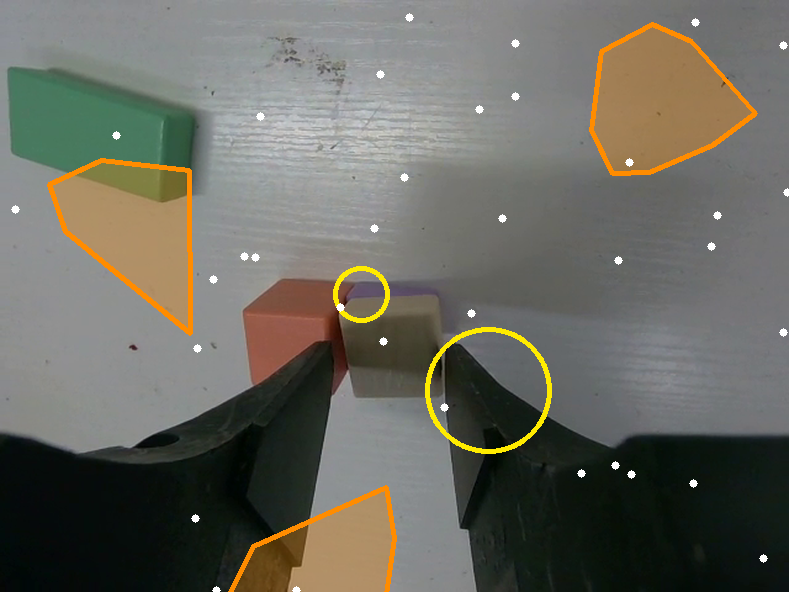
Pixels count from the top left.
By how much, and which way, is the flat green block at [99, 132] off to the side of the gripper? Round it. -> Left by 10 cm
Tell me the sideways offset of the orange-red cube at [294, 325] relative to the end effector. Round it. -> Left by 3 cm
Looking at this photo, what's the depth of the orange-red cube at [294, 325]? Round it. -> Around 15 cm
